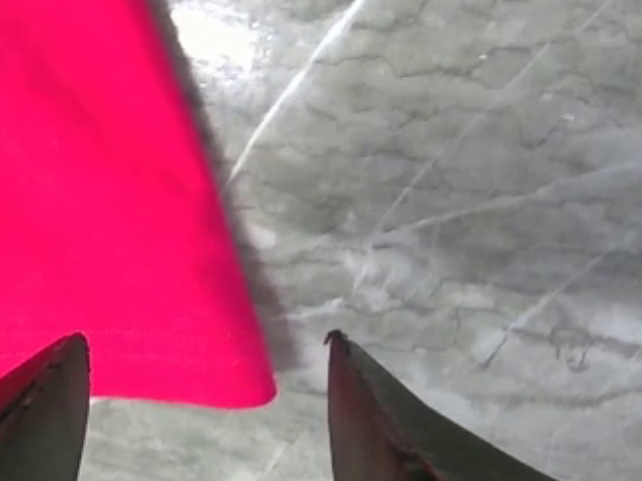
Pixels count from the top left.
Q: How far is the spot at (197, 58) from me, looking through this camera? [centimeters]
A: 16.9 cm
Q: How far is the spot at (124, 225) from me, looking through this camera? [centimeters]
A: 18.7 cm
Q: How far is the spot at (400, 152) from me, looking through this camera? [centimeters]
A: 17.2 cm
